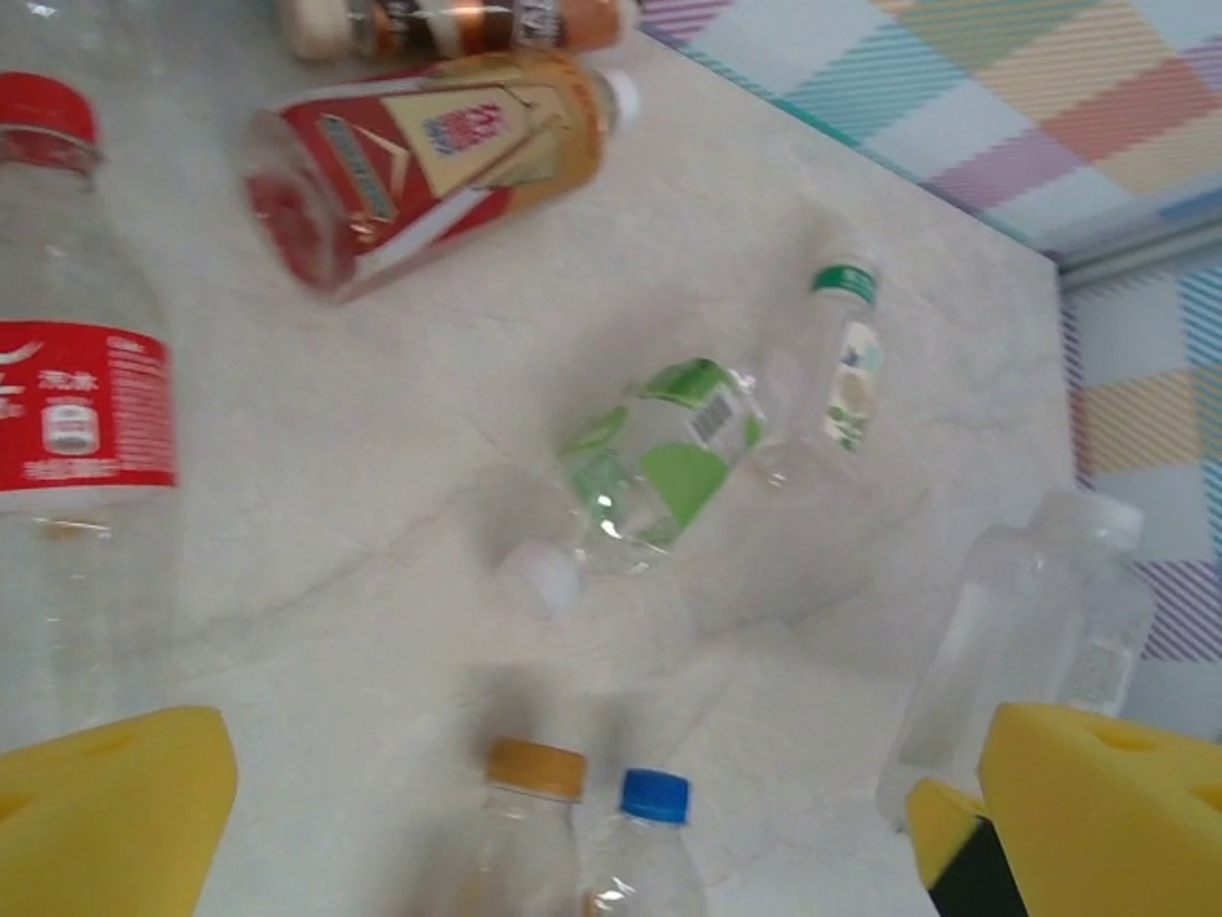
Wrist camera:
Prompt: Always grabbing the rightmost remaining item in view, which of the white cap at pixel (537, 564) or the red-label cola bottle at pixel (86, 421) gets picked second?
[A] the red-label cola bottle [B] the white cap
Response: [A]

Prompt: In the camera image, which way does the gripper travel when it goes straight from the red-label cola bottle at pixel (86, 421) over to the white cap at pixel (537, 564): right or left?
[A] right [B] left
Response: [A]

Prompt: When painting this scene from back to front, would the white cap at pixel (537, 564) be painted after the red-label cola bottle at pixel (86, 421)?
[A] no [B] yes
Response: [A]

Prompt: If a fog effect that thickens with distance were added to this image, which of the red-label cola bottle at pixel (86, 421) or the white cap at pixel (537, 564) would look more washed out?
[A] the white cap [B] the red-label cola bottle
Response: [A]

